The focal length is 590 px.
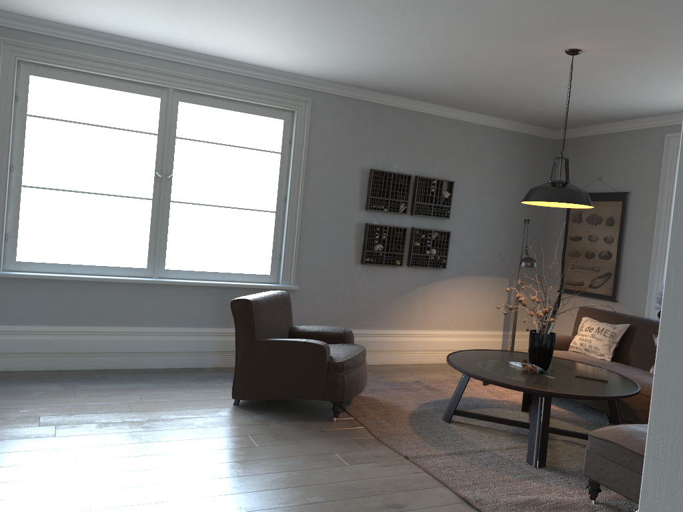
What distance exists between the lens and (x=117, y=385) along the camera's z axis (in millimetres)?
4548

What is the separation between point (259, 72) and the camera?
5350 mm

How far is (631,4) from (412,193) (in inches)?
124

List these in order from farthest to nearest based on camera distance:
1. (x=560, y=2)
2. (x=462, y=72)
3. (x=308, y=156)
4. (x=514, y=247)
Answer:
(x=514, y=247), (x=308, y=156), (x=462, y=72), (x=560, y=2)

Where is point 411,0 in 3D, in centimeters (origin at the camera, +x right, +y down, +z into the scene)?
(41, -149, 350)

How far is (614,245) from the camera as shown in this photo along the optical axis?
20.1ft

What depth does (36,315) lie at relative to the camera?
4.74 m

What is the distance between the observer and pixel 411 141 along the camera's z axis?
614 cm

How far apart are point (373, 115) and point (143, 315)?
291 centimetres

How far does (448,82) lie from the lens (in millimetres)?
5234

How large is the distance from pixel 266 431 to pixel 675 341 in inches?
119

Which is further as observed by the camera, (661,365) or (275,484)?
(275,484)

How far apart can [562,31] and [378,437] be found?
9.43 feet

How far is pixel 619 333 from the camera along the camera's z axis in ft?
17.1

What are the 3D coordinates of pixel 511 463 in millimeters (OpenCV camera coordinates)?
(1054, 1304, 3657)

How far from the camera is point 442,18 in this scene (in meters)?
3.74

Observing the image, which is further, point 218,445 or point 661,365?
point 218,445

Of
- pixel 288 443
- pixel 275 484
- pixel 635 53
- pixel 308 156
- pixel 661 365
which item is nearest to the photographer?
pixel 661 365

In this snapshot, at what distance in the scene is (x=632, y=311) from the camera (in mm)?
5931

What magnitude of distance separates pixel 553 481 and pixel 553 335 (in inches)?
41.9

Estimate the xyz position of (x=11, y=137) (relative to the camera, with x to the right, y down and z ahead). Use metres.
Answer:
(-2.55, -0.88, 4.56)

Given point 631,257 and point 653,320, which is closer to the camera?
point 653,320

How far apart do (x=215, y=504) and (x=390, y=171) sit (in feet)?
13.1
